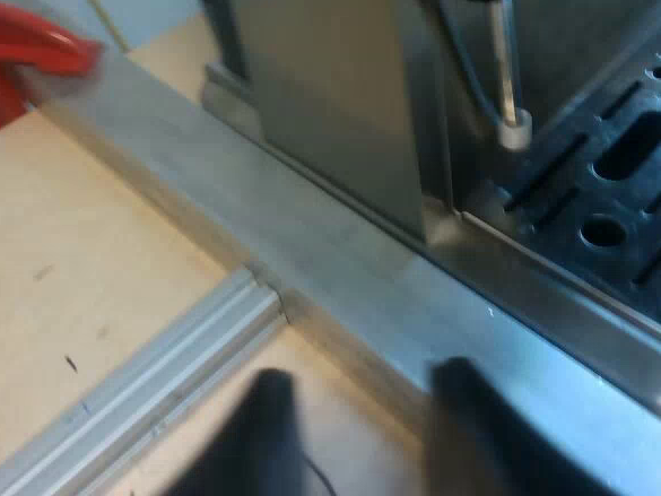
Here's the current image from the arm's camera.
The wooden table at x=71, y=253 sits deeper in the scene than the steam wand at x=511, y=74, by twelve centimetres.
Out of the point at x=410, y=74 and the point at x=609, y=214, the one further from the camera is the point at x=609, y=214.
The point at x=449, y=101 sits twenty-eight centimetres from the camera.
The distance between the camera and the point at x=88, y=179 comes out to forty-four centimetres.
